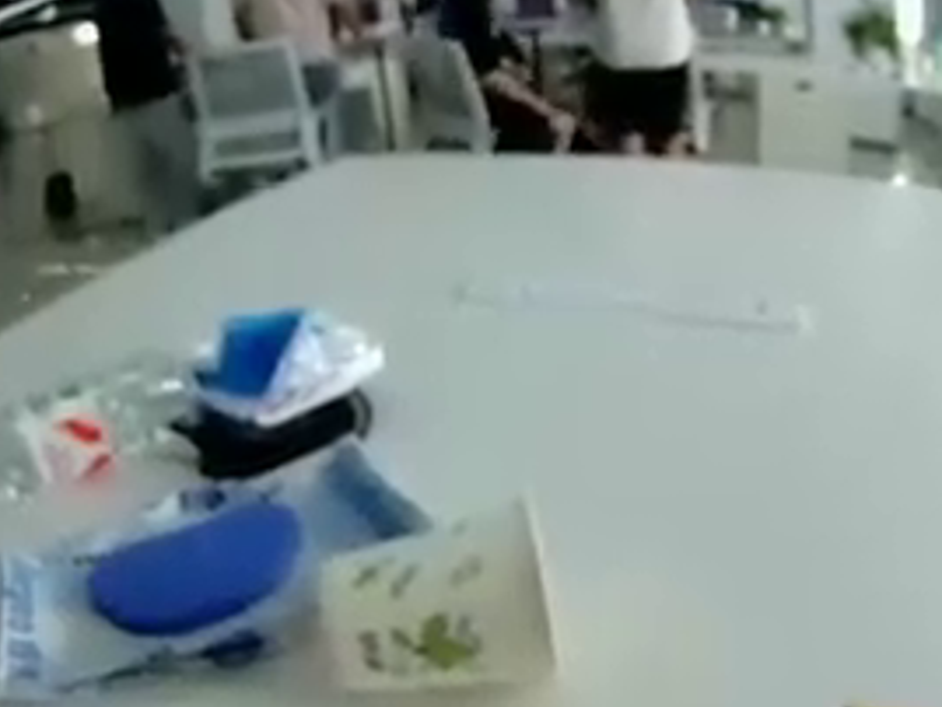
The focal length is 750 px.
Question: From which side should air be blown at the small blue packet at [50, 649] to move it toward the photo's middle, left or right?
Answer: Left.

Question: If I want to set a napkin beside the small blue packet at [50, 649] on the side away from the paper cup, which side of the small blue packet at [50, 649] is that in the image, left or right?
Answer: Left.

